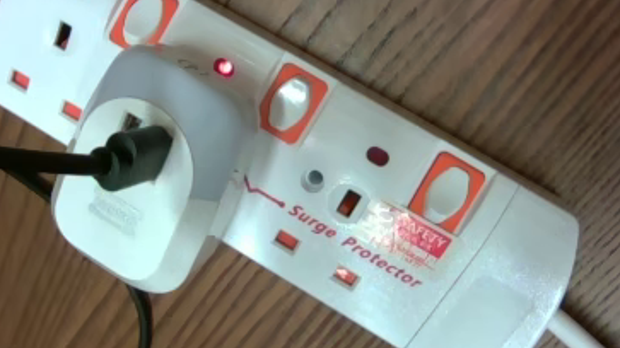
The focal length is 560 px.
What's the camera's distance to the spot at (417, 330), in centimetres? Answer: About 17.6 centimetres from the camera.
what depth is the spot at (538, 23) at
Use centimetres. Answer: Its depth is about 17.3 centimetres.
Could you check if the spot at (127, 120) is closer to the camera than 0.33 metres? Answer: yes
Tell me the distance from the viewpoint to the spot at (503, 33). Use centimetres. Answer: Approximately 17.6 centimetres.
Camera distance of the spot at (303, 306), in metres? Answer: Close to 0.211 metres.
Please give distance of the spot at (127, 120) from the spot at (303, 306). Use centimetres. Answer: They're about 10.4 centimetres apart.
